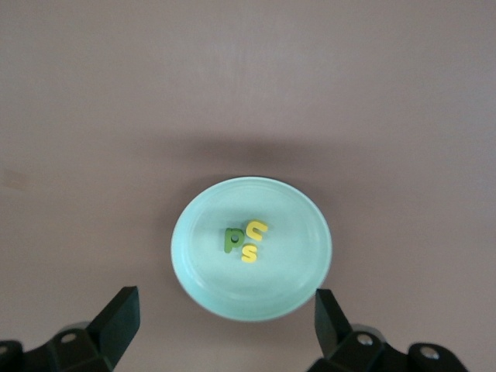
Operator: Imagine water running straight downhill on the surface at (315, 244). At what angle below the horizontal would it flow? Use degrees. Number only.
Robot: 35
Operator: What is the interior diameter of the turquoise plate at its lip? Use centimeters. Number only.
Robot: 18.8
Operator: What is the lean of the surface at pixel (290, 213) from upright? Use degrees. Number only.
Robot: 78
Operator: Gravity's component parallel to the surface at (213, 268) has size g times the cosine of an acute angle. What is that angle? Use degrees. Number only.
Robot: 81
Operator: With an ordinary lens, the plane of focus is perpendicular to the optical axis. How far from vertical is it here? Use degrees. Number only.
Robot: 75
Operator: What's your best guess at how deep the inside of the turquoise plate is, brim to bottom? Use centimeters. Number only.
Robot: 2.2
